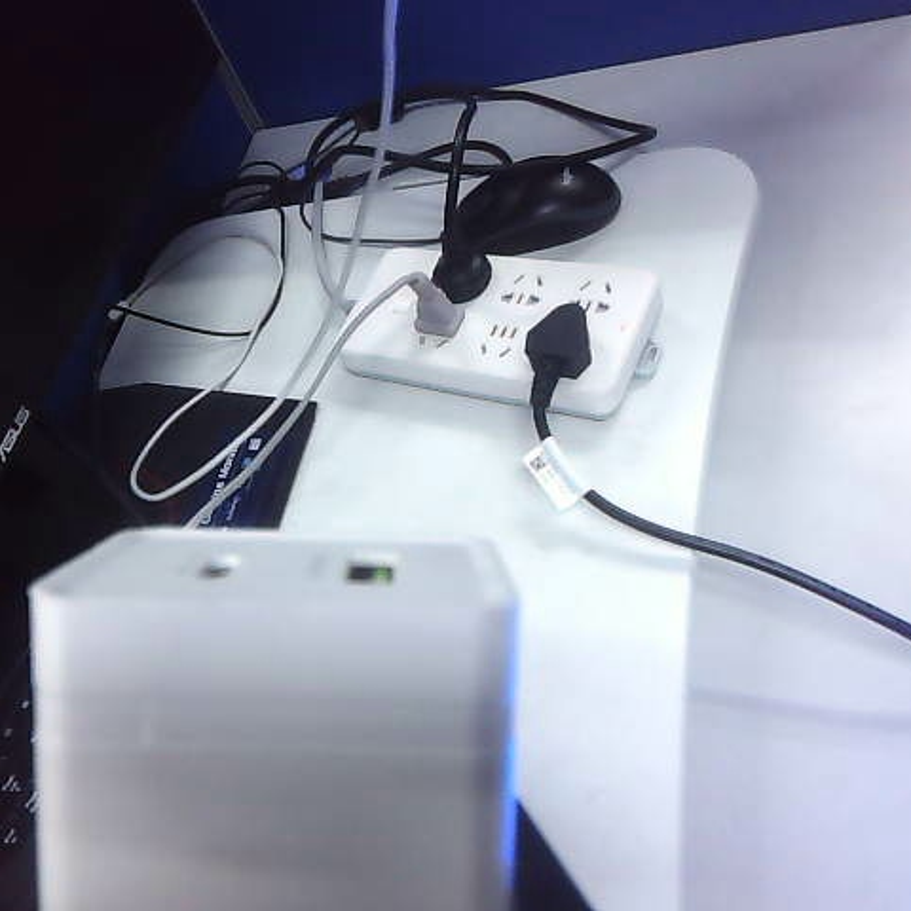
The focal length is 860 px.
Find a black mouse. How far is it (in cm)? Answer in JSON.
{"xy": [534, 207], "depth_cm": 54.9}
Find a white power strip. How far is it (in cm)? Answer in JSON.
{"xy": [483, 361], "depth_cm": 49.8}
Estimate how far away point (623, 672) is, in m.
0.402
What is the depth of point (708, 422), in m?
0.459
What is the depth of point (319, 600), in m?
0.073
